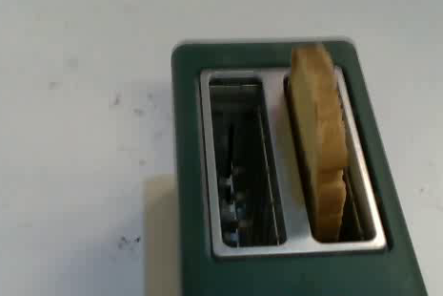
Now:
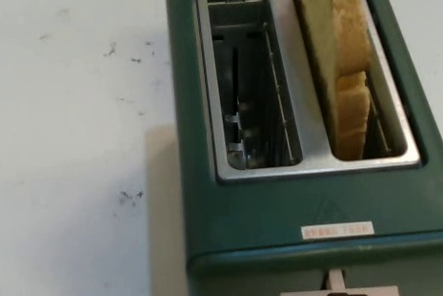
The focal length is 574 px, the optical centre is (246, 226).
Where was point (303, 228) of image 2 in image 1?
out of view
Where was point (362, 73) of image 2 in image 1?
[340, 170]
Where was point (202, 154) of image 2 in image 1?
[200, 230]
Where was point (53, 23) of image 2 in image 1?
[63, 71]
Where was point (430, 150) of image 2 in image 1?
[395, 236]
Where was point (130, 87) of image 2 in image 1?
[132, 137]
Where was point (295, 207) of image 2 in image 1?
[278, 283]
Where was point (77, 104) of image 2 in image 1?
[83, 151]
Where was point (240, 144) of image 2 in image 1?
[232, 206]
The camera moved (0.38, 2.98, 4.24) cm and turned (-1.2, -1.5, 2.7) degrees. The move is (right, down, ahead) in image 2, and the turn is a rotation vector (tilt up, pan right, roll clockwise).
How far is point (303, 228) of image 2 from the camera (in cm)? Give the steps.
Same point in image 1: out of view, so can't triangulate
Depth ≈ 24.1 cm
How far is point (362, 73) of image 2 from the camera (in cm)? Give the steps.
Same point in image 1: (340, 170)
Lens distortion: small
With the camera's turn undone = (340, 170) rotated by (1.2, 1.5, -2.7) degrees = (353, 153)
Disparity in y = 153 - 73 = 80 px
Pixels from centre = 153 - 226 = -73 px
Depth = (focal length * move down - pixels from centre * move ahead) / disparity = (574 * 2.98 - (-73) * 4.24) / 80 = (1710.52 - (-309.52)) / 80 = 2020.04 / 80 = 25.3 cm
